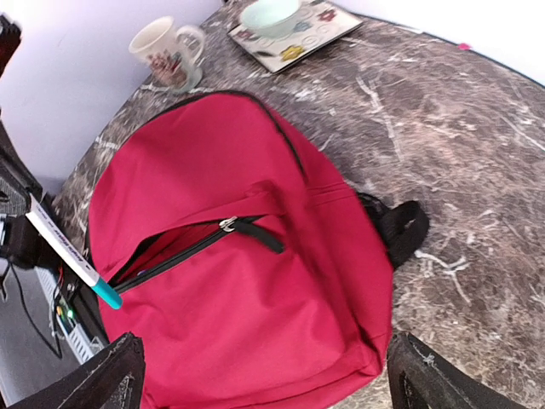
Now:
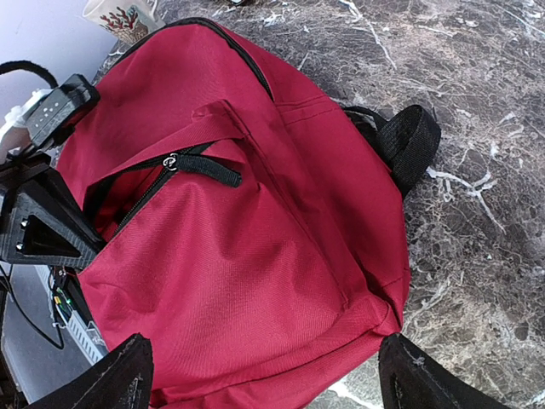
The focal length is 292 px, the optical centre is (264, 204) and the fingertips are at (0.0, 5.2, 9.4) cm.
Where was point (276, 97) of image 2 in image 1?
[310, 182]
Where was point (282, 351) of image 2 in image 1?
[291, 381]
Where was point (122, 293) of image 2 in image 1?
[158, 316]
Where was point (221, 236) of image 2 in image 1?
[261, 288]
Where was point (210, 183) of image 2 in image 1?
[258, 246]
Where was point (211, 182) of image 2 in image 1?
[259, 246]
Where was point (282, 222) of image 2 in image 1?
[308, 285]
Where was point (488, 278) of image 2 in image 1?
[452, 338]
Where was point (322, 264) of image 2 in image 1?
[332, 319]
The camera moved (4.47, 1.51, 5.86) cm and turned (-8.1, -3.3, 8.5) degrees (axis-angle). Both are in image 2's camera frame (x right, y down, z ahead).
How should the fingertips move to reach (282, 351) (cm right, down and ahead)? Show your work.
Match in image 1: (291, 381)
Lens distortion: too large to triangulate
Depth ≈ 17.7 cm
Right of the camera ≈ 1.2 cm
Down from the camera ≈ 9.7 cm
From the fingertips = (right, down, depth) - fingertips = (1.2, 9.7, 17.7) - (0.0, 5.2, 9.4) = (1.2, 4.5, 8.3) cm
Is that point where the fingertips would close? no
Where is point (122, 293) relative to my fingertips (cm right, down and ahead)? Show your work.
Match in image 1: (158, 316)
Lens distortion: too large to triangulate
Depth ≈ 20.5 cm
Right of the camera ≈ -11.3 cm
Down from the camera ≈ 7.0 cm
From the fingertips = (right, down, depth) - fingertips = (-11.3, 7.0, 20.5) - (0.0, 5.2, 9.4) = (-11.3, 1.8, 11.1) cm
Is that point where the fingertips would close? no
